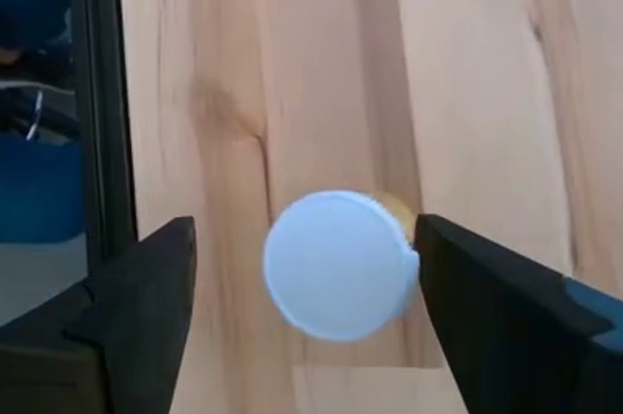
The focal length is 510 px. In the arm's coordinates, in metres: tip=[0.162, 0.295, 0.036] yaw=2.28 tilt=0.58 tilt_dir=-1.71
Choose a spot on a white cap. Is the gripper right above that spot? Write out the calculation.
White cap: at (340, 260)
Where the gripper would land: (314, 234)
Error right in the picture ≈ 0.010 m
Error up in the picture ≈ -0.002 m
Picture right, in the arm's axes = (cos(yaw), sin(yaw)) = (cos(2.28), sin(2.28)) = (-0.651, 0.759)
Picture up, in the arm's axes = (-sin(yaw), cos(yaw)) = (-0.759, -0.651)
Move = error right * picture right + error up * picture up = 0.010 * (-0.651, 0.759) + (-0.002) * (-0.759, -0.651) = (-0.005, 0.009) m
Goal = tip + move = (0.162, 0.295) + (-0.005, 0.009) = (0.157, 0.304) m
Length of the move = sqrt((-0.005)^2 + 0.009^2) = 0.010 m
Lined up (within 0.02 m)? 0.010 < 0.02, so yes
